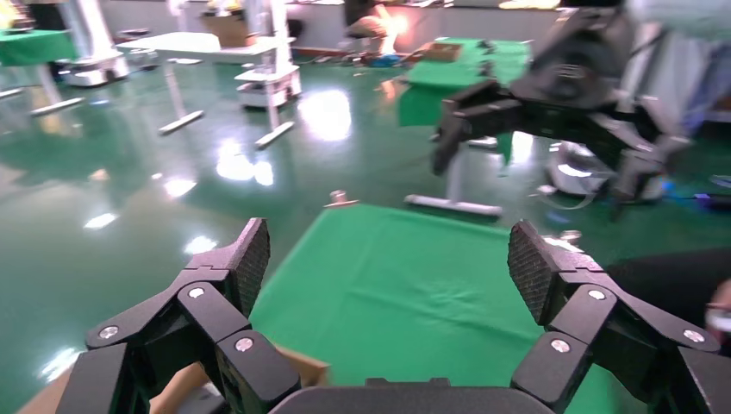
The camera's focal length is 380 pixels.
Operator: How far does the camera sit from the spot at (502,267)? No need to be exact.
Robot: 86 centimeters
